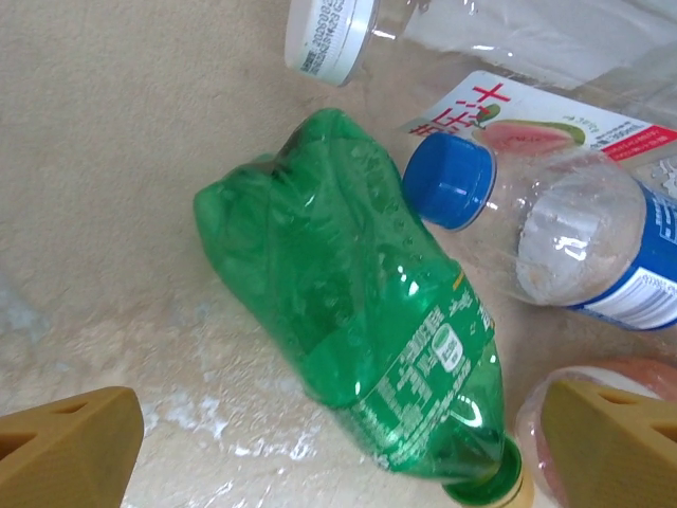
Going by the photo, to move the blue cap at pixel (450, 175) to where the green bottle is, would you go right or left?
left

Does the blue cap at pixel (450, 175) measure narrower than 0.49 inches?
no

